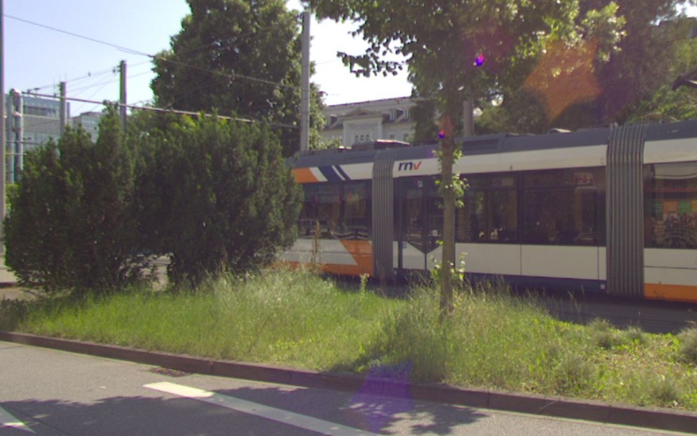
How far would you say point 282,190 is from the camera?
12.9 metres

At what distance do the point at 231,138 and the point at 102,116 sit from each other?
81.5 inches

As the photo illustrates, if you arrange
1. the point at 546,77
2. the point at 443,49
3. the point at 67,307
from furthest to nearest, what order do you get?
the point at 67,307 → the point at 546,77 → the point at 443,49

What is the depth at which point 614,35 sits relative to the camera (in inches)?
323

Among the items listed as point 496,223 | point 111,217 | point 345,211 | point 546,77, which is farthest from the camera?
point 345,211

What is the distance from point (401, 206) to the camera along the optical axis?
16.5 meters

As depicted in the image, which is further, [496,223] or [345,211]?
[345,211]

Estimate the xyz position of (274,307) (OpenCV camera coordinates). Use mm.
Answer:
(-905, 1068, 8930)

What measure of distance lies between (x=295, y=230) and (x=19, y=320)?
15.5 ft

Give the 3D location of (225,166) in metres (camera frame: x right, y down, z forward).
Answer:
(-2.03, -0.84, 12.02)

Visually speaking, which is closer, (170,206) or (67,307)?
(67,307)

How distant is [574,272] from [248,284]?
615cm

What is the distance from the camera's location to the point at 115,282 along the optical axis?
11595mm

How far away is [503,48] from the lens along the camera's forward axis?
8081 millimetres

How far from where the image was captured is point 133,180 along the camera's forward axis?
1159cm

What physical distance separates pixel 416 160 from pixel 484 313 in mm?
7344

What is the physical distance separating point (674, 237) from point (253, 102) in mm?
30454

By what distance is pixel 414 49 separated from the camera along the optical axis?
8626 millimetres

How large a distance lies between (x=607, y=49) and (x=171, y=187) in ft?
24.0

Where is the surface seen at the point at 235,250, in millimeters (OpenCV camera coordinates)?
(-1893, 536, 12248)

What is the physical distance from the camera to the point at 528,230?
1424cm

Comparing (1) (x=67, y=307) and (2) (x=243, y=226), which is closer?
(1) (x=67, y=307)

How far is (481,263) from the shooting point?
14857 mm
